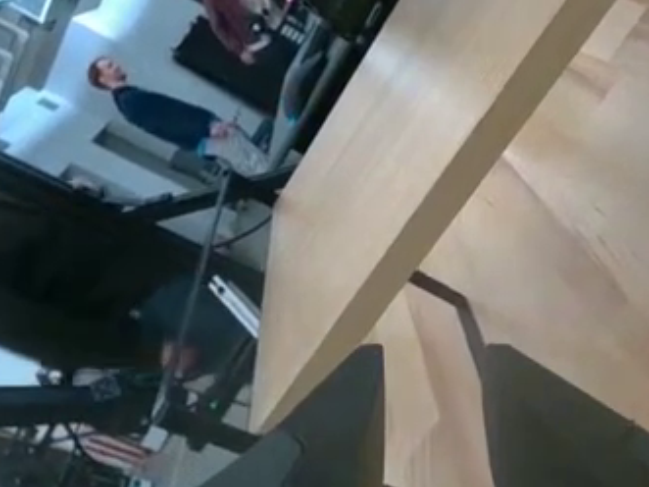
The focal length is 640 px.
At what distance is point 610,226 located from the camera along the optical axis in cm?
33.7

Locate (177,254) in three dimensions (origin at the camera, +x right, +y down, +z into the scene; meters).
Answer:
(-0.188, 0.014, 0.845)

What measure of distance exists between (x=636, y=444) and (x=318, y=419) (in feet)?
0.118

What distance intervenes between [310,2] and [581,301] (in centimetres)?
44.4

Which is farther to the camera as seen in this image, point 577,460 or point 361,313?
point 361,313

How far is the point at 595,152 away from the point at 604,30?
0.114m

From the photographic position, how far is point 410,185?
213 millimetres

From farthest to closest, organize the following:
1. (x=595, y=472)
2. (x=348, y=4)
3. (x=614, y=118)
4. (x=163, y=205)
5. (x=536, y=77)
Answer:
(x=163, y=205)
(x=348, y=4)
(x=614, y=118)
(x=536, y=77)
(x=595, y=472)

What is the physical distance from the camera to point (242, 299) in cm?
83.1

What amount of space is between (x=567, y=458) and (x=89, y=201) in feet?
2.659

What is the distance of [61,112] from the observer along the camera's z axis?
10.718 feet

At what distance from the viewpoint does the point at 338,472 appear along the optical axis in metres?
0.063

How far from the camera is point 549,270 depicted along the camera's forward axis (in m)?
0.373

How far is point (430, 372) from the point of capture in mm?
452

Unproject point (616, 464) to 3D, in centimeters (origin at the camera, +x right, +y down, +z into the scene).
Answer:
(3.0, 2.3, 6.2)

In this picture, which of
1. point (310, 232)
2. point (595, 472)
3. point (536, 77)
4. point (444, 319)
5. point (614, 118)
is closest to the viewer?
point (595, 472)

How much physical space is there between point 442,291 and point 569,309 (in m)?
0.155

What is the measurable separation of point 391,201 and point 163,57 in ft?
10.889

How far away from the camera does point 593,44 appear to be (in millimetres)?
441

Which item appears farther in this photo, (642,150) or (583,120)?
(583,120)

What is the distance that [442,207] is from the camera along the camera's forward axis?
7.78 inches

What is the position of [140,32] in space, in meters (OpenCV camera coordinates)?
(-0.906, -1.046, 3.274)
